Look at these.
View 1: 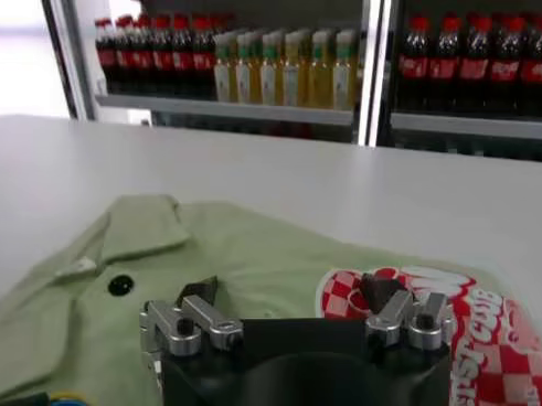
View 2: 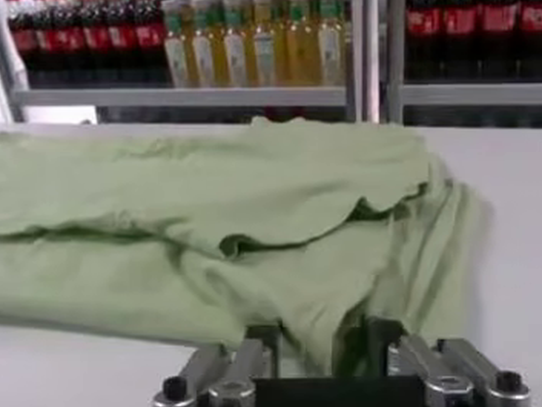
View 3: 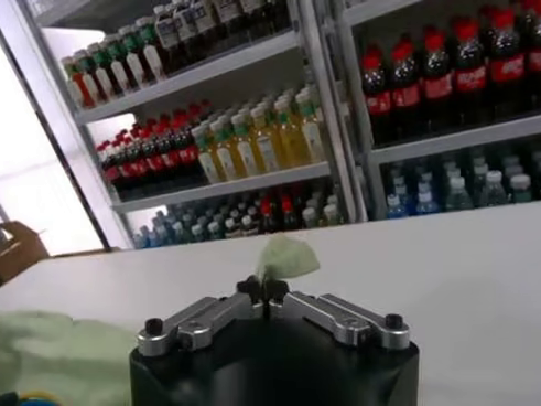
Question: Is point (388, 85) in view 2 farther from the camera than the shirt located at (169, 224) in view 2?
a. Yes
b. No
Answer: a

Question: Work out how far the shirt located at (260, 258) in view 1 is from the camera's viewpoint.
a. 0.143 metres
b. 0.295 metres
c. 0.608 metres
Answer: b

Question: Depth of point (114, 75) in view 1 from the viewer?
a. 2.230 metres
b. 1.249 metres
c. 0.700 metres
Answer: b

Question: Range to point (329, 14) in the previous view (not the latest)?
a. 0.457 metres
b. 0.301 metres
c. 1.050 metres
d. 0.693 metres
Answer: c

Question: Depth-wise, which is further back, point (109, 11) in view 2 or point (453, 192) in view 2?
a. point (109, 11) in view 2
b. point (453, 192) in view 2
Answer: a

